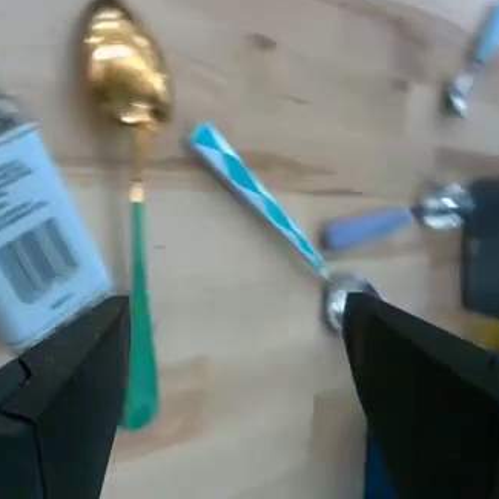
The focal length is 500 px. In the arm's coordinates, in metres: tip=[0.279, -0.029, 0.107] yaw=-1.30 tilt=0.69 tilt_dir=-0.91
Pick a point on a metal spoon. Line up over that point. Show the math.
Metal spoon: at (209, 145)
Where the gripper would land: (83, 262)
Gap right in the image ≈ 0.083 m
Gap up in the image ≈ 0.045 m
Image right, in the arm's axes = (cos(yaw), sin(yaw)) = (cos(-1.30), sin(-1.30)) = (0.267, -0.964)
Image up, in the arm's axes = (-sin(yaw), cos(yaw)) = (0.964, 0.267)
Move = gap right × image right + gap up × image up = 0.083 × (0.267, -0.964) + 0.045 × (0.964, 0.267) = (0.066, -0.068) m
Target = tip + move = (0.279, -0.029) + (0.066, -0.068) = (0.345, -0.097) m
Distance to move = √(0.066² + (-0.068)²) = 0.095 m
Lined up already (within 0.02 m)? 0.095 ≥ 0.02, so no
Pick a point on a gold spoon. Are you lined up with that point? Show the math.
Gold spoon: at (126, 79)
Where the gripper would land: (83, 262)
Gap right in the image ≈ 0.038 m
Gap up in the image ≈ 0.072 m
Image right, in the arm's axes = (cos(yaw), sin(yaw)) = (cos(-1.30), sin(-1.30)) = (0.267, -0.964)
Image up, in the arm's axes = (-sin(yaw), cos(yaw)) = (0.964, 0.267)
Move = gap right × image right + gap up × image up = 0.038 × (0.267, -0.964) + 0.072 × (0.964, 0.267) = (0.080, -0.017) m
Target = tip + move = (0.279, -0.029) + (0.080, -0.017) = (0.359, -0.046) m
Distance to move = √(0.080² + (-0.017)²) = 0.082 m
Lined up (within 0.02 m)? 0.082 ≥ 0.02, so no
